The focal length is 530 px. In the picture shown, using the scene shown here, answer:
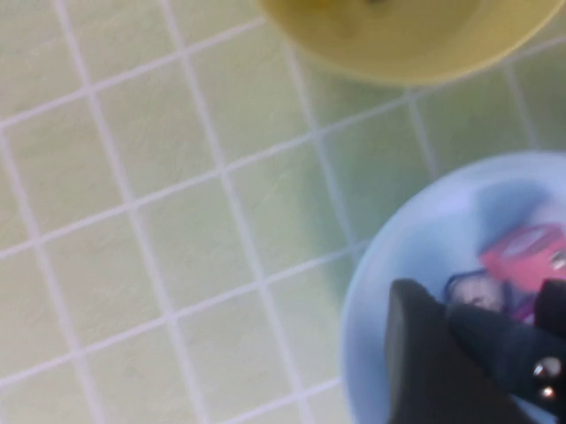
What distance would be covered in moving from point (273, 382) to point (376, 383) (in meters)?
0.05

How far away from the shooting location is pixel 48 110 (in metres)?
0.23

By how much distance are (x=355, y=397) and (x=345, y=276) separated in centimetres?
5.2

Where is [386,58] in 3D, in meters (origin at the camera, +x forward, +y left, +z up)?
(0.209, -0.043, 0.062)

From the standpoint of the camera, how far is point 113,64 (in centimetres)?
22.4

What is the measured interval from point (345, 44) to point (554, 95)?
0.09 metres

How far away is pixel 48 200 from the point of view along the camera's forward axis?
22.5 cm

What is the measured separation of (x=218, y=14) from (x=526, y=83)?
12.9 cm

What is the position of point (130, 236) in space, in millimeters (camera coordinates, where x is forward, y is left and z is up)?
(225, 61, -8)

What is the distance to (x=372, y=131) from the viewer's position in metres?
0.22

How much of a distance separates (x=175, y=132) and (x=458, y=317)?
0.16 meters

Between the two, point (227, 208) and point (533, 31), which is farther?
point (227, 208)

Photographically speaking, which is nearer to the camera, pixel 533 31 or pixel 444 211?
pixel 533 31

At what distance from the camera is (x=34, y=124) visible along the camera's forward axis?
225mm

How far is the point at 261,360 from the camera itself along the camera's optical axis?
225 millimetres

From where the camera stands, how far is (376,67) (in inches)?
7.63

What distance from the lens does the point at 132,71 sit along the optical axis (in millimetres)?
224

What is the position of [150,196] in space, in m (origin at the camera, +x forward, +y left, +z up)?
(0.225, 0.052, 0.009)

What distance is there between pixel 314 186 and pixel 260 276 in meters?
0.04

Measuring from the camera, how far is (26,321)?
8.89 inches

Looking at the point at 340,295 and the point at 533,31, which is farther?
the point at 340,295
